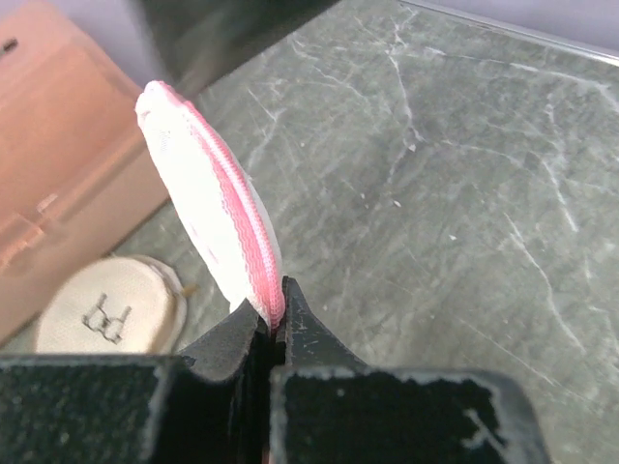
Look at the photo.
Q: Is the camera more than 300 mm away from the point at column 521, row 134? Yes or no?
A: Yes.
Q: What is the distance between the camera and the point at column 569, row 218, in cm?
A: 36.4 cm.
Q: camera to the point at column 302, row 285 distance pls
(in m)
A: 0.411 m.
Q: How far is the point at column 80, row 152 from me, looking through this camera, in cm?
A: 42.2 cm.
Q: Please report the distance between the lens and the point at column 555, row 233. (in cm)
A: 36.1 cm.
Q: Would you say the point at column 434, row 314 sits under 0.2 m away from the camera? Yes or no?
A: No.
